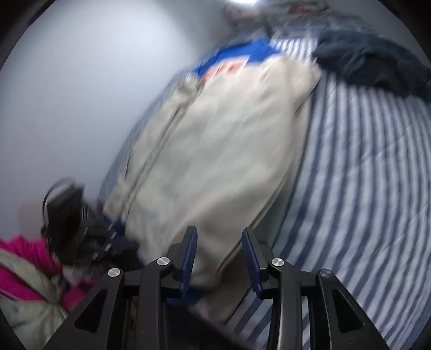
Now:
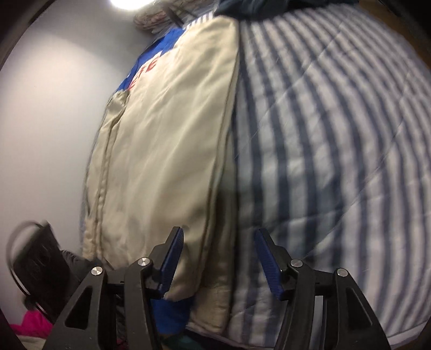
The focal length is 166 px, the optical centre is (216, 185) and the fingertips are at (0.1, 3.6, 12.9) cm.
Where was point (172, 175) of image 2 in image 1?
[234, 195]
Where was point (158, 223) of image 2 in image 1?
[205, 224]
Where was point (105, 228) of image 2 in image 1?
[141, 200]
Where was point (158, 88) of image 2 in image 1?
[237, 101]
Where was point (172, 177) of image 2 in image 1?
[233, 195]
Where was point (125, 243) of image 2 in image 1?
[163, 226]
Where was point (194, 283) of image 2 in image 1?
[215, 278]
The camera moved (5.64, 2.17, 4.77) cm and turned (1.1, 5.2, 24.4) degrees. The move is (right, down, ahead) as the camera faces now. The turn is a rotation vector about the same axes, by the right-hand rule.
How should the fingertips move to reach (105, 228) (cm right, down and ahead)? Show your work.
In image 1: (141, 200)
Lens distortion: too large to triangulate
Estimated depth ≈ 26.2 cm
Right of the camera ≈ -21.4 cm
Down from the camera ≈ 8.3 cm
Offset = (right, down, depth) - fingertips = (-21.4, 8.3, 26.2) - (0.1, 3.6, 12.9) = (-21.5, 4.7, 13.3) cm
If I closed now, would that point be between the fingertips? no
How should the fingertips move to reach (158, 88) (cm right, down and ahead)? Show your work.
In image 1: (237, 101)
Lens distortion: too large to triangulate
Estimated depth ≈ 24.9 cm
Right of the camera ≈ -10.4 cm
Down from the camera ≈ -17.4 cm
Offset = (right, down, depth) - fingertips = (-10.4, -17.4, 24.9) - (0.1, 3.6, 12.9) = (-10.5, -21.0, 12.0) cm
If I closed now, would that point be between the fingertips? no
